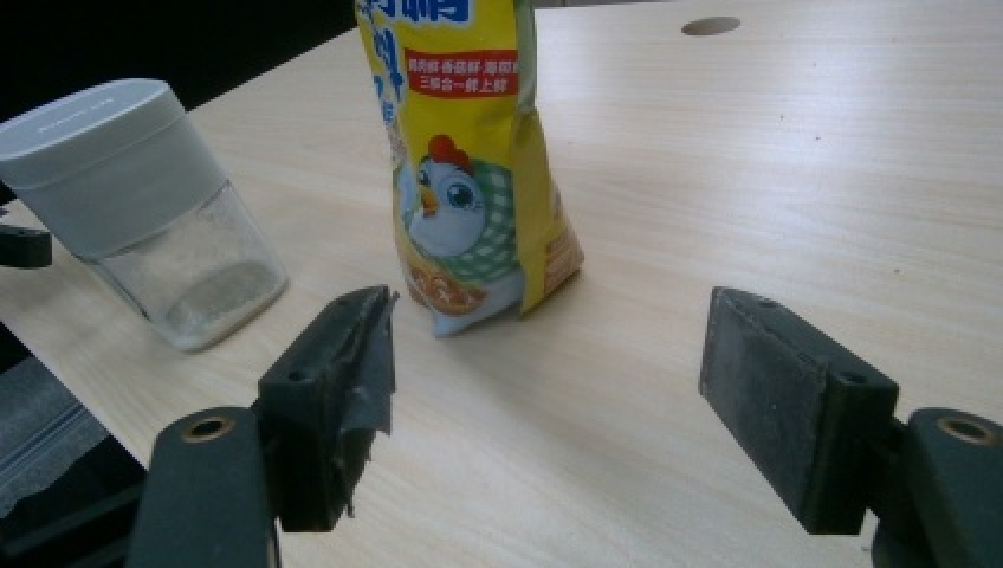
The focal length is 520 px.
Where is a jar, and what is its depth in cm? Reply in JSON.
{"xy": [147, 207], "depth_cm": 20.6}
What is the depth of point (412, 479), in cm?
18.9
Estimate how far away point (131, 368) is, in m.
0.28
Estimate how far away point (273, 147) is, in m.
0.47
